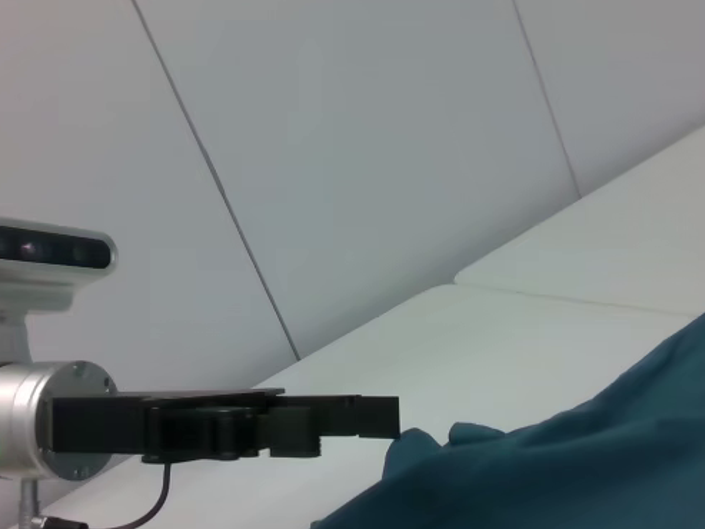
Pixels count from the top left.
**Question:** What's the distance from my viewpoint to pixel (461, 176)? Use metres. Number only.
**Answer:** 0.971

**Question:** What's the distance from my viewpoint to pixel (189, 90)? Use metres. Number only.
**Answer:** 0.834

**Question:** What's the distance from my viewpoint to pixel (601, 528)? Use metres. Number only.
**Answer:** 0.429

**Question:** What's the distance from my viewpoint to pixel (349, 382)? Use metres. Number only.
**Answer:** 0.771

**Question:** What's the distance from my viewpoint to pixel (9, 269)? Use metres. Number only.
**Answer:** 0.438

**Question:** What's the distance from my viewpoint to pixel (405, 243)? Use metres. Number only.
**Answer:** 0.952

